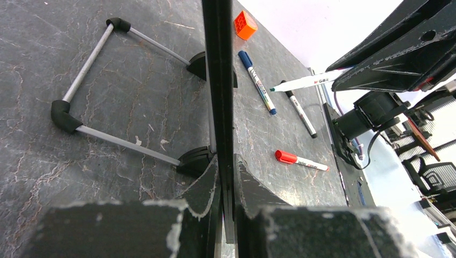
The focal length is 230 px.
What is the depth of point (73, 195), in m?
0.144
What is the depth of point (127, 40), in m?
0.256
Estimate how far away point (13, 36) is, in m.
0.174
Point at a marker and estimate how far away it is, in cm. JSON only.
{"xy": [242, 55], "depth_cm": 43.5}
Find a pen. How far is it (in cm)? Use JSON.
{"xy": [309, 80], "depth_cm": 21.8}
